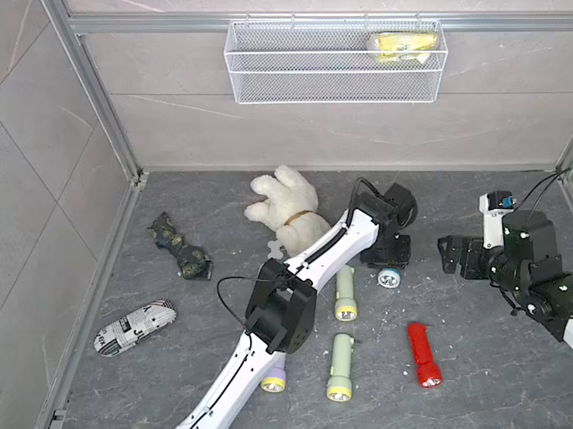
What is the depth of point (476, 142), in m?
1.21
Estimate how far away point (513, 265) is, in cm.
66.3
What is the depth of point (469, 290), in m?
1.00
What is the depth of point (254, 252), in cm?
106.6
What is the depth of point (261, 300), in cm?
68.7
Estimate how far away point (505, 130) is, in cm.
117.7
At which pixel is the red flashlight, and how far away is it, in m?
(429, 371), 0.850 m
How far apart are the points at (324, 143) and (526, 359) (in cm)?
69.4
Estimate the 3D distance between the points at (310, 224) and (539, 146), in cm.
68.4
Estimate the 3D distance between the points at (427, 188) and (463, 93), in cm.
25.8
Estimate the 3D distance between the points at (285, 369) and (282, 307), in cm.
23.7
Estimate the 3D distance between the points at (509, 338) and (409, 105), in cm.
58.1
